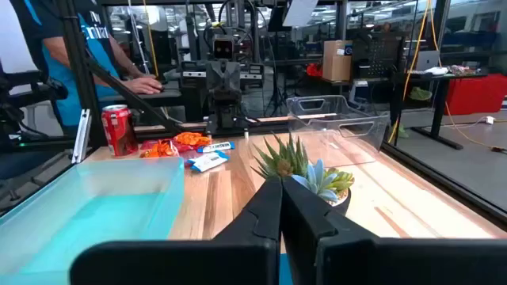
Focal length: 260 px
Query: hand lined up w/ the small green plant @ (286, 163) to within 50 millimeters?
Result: No.
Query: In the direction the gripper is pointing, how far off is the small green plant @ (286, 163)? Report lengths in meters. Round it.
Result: 0.21 meters.
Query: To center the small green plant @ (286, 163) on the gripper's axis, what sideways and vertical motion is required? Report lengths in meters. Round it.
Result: 0.03 meters to the right / 0.09 meters down.
